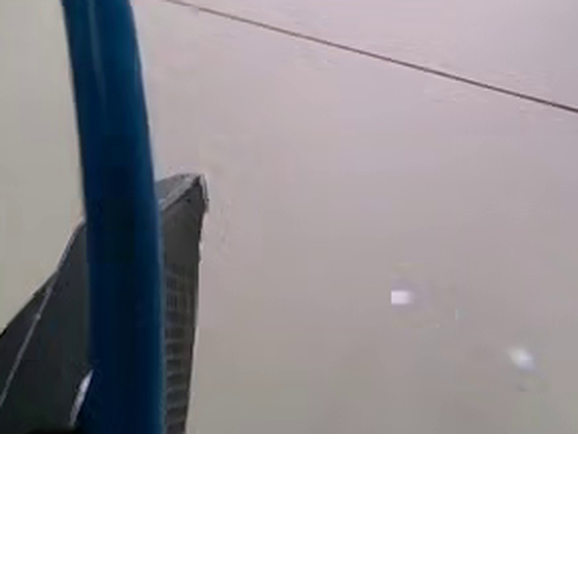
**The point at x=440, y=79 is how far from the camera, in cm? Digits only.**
27.7

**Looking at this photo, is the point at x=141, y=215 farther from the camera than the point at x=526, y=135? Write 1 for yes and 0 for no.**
0

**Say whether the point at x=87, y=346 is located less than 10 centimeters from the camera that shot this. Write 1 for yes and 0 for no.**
1

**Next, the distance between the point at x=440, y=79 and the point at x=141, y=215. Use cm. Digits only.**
23.3

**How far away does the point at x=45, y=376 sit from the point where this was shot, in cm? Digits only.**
6.7

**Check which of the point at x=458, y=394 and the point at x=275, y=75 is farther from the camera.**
point at x=275, y=75

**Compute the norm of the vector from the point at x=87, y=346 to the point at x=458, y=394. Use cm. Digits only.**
12.5

